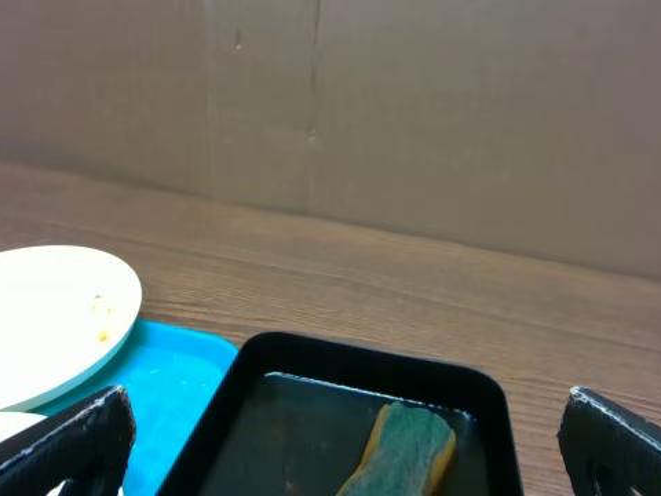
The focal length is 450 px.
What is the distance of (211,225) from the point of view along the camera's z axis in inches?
23.82

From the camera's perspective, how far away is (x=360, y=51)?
1.794ft

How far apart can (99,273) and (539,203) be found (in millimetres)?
516

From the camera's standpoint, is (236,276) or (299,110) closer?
(236,276)

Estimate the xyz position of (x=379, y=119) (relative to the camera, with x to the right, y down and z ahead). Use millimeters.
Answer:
(64, -167, 578)

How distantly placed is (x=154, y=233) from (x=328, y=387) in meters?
0.334

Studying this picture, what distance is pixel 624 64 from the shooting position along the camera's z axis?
19.11 inches

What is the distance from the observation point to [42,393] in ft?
0.952

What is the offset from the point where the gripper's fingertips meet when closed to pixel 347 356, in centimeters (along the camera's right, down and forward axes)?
(1.0, 4.7, 24.2)

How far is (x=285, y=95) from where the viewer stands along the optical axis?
23.32 inches

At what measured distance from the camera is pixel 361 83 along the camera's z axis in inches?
22.19

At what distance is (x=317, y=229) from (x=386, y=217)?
0.100 metres

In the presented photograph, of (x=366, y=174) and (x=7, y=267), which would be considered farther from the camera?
(x=366, y=174)

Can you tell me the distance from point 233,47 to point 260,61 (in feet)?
0.132

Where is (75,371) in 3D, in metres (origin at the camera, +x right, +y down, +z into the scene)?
(-0.173, 0.083, 0.306)

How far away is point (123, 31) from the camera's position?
61.1 cm

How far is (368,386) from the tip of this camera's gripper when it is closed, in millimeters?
259

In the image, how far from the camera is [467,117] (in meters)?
0.551

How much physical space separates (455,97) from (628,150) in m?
0.218

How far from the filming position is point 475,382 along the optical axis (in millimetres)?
319

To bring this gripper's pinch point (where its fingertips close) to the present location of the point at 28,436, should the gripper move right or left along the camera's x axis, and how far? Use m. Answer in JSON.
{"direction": "left", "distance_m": 0.050}

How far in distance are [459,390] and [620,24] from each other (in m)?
0.437

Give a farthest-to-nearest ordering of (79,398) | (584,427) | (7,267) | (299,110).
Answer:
(299,110)
(7,267)
(79,398)
(584,427)

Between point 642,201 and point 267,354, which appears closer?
point 267,354

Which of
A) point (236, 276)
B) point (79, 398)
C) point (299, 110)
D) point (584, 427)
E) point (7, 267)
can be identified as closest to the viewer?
point (584, 427)

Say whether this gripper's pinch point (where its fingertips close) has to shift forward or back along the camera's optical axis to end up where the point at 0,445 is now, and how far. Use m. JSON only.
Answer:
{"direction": "back", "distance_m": 0.027}

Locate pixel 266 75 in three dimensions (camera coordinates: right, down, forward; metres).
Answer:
(-0.084, -0.226, 0.586)
